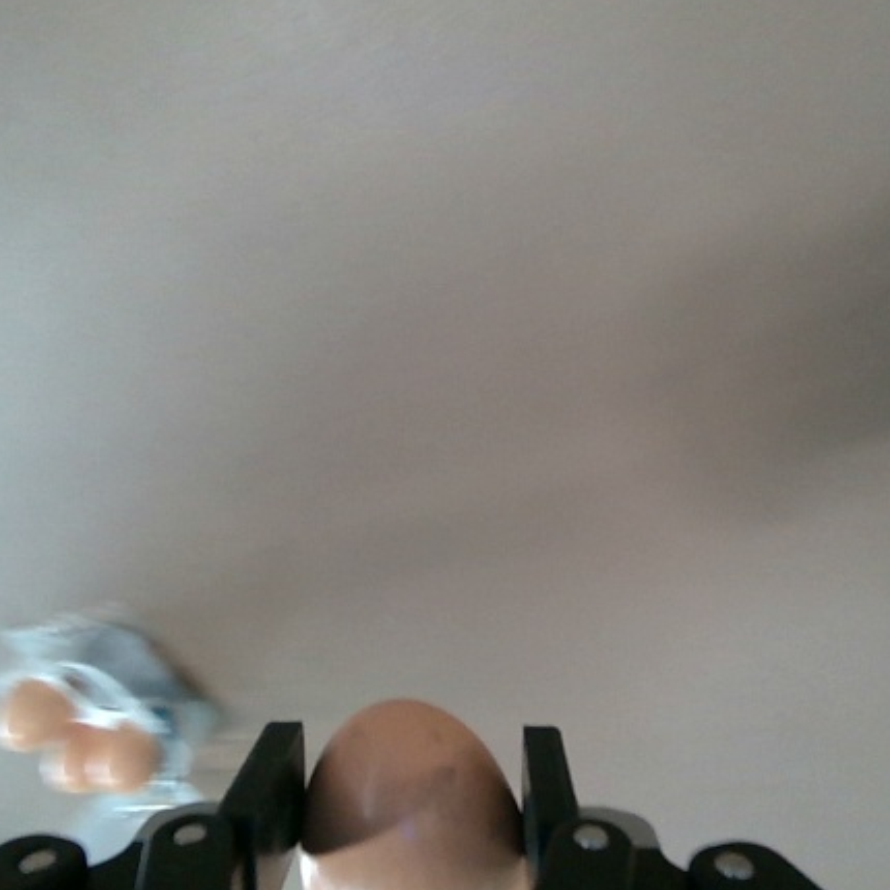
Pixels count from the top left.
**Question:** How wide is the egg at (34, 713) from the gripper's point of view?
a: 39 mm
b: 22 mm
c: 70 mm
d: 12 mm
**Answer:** a

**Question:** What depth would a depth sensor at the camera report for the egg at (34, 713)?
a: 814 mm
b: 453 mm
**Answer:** b

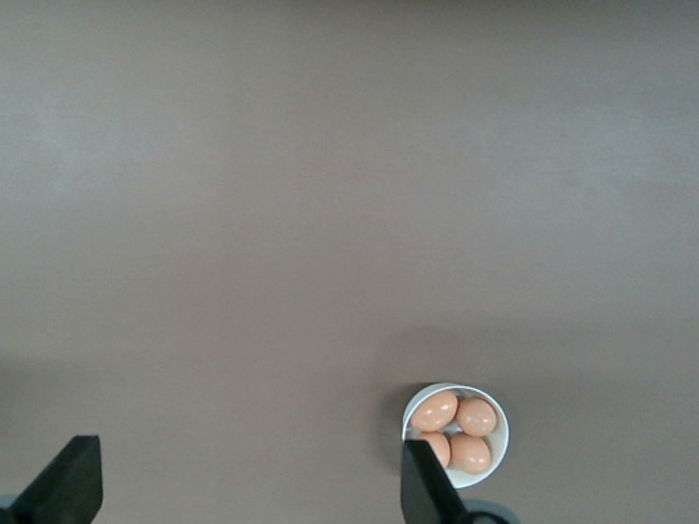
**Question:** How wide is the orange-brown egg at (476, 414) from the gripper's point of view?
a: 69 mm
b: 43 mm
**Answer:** b

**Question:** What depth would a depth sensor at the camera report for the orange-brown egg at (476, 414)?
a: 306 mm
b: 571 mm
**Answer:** b

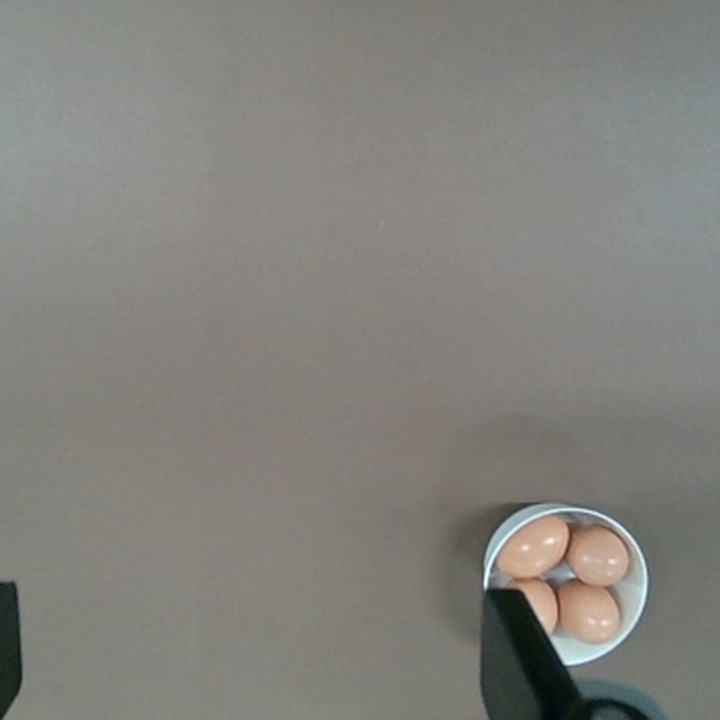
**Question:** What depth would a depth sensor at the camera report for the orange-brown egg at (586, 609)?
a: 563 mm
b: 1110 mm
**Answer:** a

